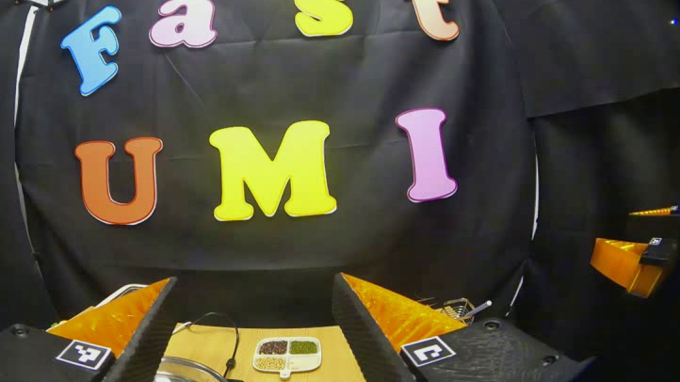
(1) Please report the distance between the lens and pixel column 215, row 182. I need it in cm. Reply in plain English.
Solution: That's 74.8cm.
(2) Please report the distance between the lens and pixel column 179, row 356. I need it in cm. Reply in plain English.
Solution: That's 54.3cm.
(3) Please report the distance between the lens and pixel column 56, row 34. I need it in cm. Reply in plain English.
Solution: That's 54.9cm.
